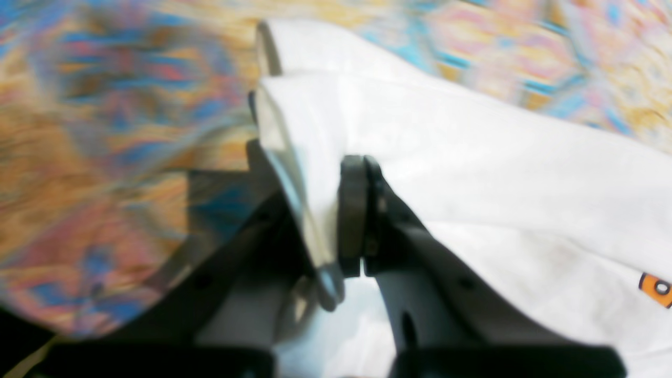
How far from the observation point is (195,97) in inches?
5.56

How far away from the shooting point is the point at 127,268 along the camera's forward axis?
5.73 inches

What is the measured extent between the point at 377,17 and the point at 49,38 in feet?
0.52

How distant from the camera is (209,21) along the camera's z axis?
13.8 centimetres

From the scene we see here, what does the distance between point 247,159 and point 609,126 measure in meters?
0.20

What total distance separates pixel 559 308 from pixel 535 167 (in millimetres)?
76

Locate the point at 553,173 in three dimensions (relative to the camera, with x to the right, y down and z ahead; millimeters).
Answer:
(108, -9, 144)

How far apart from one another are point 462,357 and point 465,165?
4.52 inches

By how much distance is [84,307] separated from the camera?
0.14m

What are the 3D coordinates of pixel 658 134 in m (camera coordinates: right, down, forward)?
(0.180, -0.033, 0.159)

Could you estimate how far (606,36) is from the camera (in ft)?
0.49

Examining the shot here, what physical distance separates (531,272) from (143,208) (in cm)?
20.2

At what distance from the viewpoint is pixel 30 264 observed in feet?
0.46

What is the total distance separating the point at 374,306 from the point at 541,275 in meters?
0.09

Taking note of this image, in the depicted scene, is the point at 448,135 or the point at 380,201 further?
the point at 448,135

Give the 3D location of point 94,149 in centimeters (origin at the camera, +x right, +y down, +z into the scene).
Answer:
(-12.2, -2.1, 13.9)

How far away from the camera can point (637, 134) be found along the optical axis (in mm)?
156

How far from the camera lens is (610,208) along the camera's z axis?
0.489 feet

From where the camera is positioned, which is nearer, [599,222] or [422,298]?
[422,298]

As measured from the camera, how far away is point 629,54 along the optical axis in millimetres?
152

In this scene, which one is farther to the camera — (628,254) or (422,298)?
(628,254)
